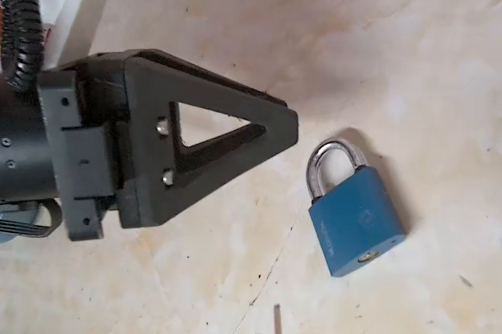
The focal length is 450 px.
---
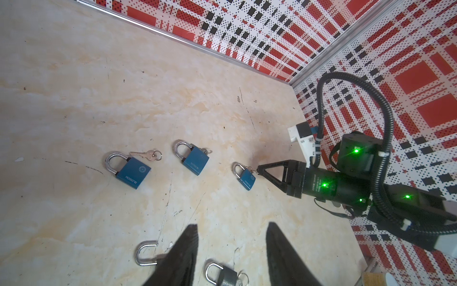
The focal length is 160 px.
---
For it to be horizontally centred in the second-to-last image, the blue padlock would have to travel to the left.
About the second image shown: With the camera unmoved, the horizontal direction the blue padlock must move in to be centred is right.
